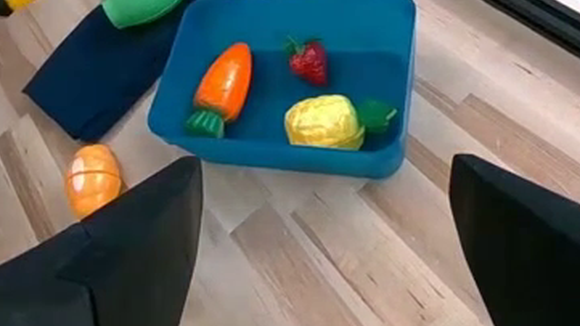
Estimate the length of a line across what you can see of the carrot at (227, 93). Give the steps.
Physical size ≈ 3.8 cm
Endpoints: (201, 80), (243, 101)
Size in pixels = √((243 − 201)² + (101 − 80)²) = 47 px
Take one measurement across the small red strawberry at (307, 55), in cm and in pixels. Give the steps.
Physical size ≈ 3.2 cm
Endpoints: (307, 40), (307, 81)
Size in pixels = 81 − 40 = 41 px
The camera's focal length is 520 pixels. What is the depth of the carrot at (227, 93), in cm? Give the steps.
Depth = focal length × physical size / size in pixels = 520 × 3.8 / 47 = 42.0 cm
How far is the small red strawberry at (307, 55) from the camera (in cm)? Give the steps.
Depth = focal length × physical size / size in pixels = 520 × 3.2 / 41 = 40.6 cm
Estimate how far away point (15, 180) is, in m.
0.480
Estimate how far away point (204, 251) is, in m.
0.390
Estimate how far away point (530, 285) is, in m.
0.077
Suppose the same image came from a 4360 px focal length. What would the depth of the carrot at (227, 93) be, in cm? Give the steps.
Depth = focal length × physical size / size in pixels = 4360 × 3.8 / 47 = 352.5 cm
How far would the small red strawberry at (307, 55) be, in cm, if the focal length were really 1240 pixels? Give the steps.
Depth = focal length × physical size / size in pixels = 1240 × 3.2 / 41 = 96.8 cm
